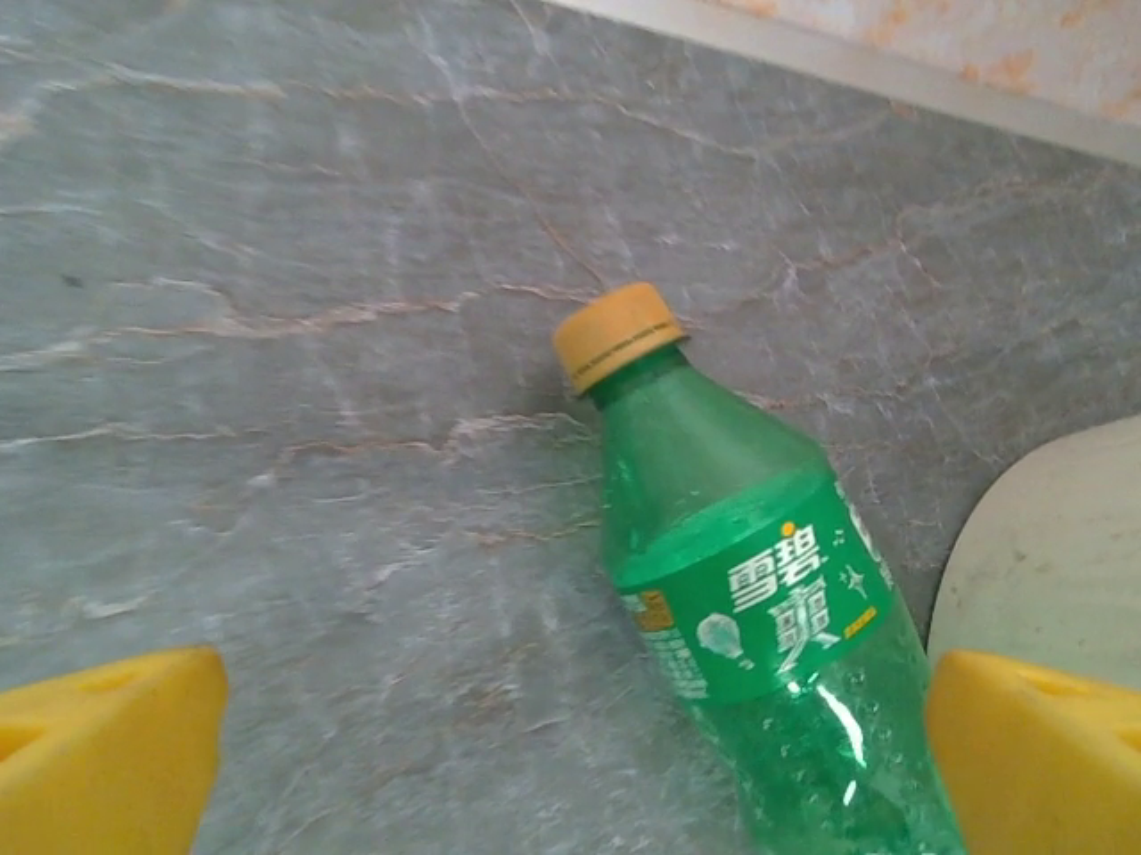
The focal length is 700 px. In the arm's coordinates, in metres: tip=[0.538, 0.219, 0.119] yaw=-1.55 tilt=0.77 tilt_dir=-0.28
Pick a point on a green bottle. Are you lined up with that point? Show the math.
Green bottle: pixel (746, 569)
Where the gripper would land if lowered straight down: (481, 651)
Gap right in the picture ~ 0.046 m
Gap up in the picture ~ 0.018 m
Picture right, in the arm's axes = (cos(yaw), sin(yaw)) = (cos(-1.55), sin(-1.55)) = (0.021, -1.000)
Picture up, in the arm's axes = (-sin(yaw), cos(yaw)) = (1.000, 0.021)
Move = gap right * picture right + gap up * picture up = 0.046 * (0.021, -1.000) + 0.018 * (1.000, 0.021) = (0.019, -0.046) m
New position = tip + move = (0.538, 0.219) + (0.019, -0.046) = (0.557, 0.173) m
Length of the move = sqrt(0.019**2 + (-0.046)**2) = 0.050 m
Lined up (within 0.02 m)? 0.050 >= 0.02, so no
